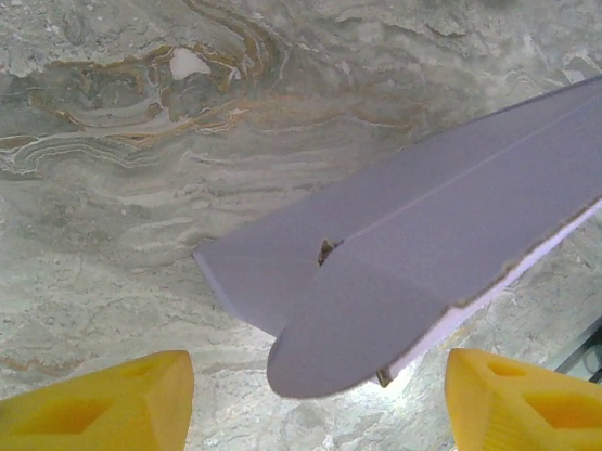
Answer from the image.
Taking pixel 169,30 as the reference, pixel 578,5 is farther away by one hundred sixty-eight millimetres.
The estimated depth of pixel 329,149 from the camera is two hundred seventy-one millimetres.
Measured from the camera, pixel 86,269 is two hundred eight millimetres away.
